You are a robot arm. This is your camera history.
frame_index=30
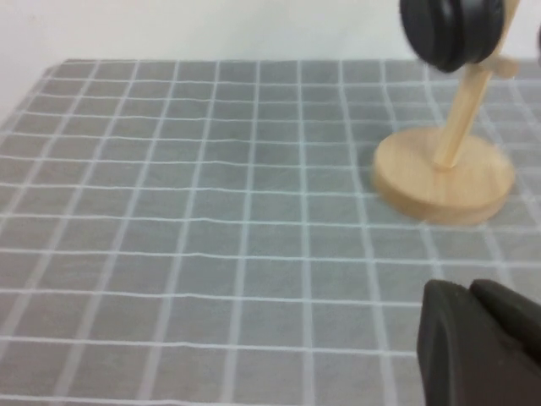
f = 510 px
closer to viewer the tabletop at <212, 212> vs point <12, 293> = point <12, 293>
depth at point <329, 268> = 0.39 m
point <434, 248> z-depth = 0.40 m
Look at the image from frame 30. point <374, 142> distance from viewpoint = 0.52 m
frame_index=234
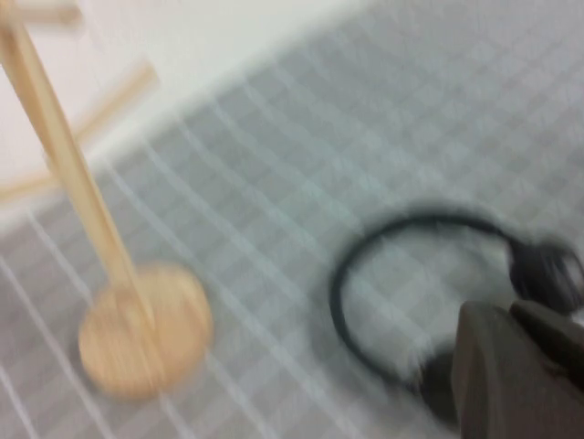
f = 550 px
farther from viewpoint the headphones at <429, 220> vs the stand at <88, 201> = the headphones
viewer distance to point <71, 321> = 0.56 m
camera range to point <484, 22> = 0.74 m
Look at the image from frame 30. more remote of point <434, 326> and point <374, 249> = point <374, 249>
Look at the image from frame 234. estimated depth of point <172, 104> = 0.70 m
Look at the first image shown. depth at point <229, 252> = 0.40 m
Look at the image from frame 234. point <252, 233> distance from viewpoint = 0.58 m
